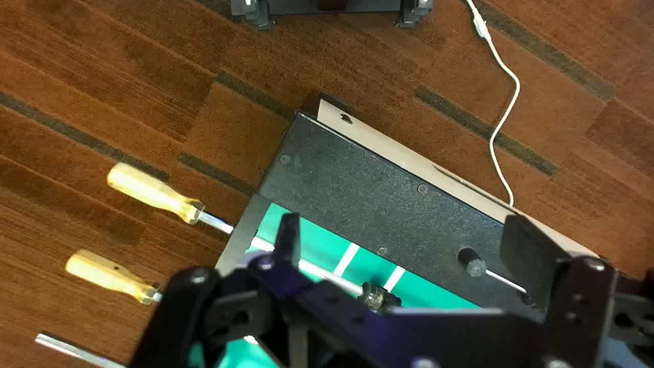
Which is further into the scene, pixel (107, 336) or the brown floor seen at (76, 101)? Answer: Pixel (107, 336).
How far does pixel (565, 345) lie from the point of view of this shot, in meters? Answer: 0.074 m.
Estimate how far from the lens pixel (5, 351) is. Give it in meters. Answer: 1.547 m.
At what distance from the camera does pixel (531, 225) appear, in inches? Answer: 5.6 in.
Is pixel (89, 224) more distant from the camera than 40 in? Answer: Yep.
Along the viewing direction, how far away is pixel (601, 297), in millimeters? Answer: 93 mm.
